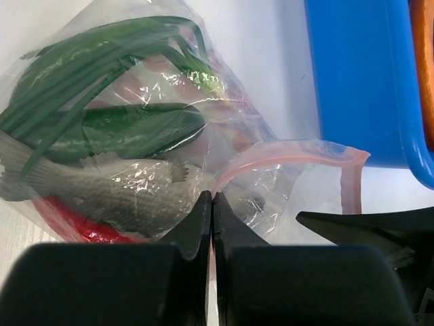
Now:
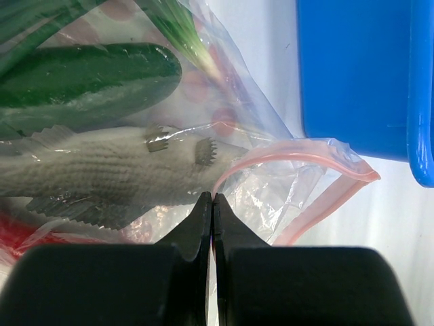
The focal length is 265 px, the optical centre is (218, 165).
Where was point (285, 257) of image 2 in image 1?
on the gripper
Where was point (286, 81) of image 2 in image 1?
[304, 107]
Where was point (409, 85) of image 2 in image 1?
[396, 96]
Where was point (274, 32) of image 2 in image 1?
[289, 67]
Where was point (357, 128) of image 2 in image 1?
[366, 141]
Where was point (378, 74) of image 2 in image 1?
[375, 90]
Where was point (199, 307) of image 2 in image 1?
on the gripper
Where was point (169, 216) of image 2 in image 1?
hidden
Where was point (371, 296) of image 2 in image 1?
on the gripper
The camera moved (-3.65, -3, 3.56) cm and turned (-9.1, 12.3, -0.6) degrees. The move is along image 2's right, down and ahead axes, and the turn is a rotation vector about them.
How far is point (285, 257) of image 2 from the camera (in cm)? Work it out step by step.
Match in image 1: it moves with the camera, so can't triangulate
Depth by eye ≈ 3.3 cm
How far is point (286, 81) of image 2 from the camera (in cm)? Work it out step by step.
Match in image 1: (304, 107)
Lens distortion: small
With the camera's turn undone = (304, 107) rotated by (9.1, -12.3, 0.6) degrees = (248, 65)
Disparity in x = 248 − 286 = -38 px
Pixels from centre = 248 − 218 = 30 px
Depth = (focal length × move right − pixels from centre × move ahead) / disparity = (265 × (-3.65) − 30 × 3.56) / (-38) = (-967.25 − 106.8) / (-38) = -1074.05 / (-38) = 28.3 cm
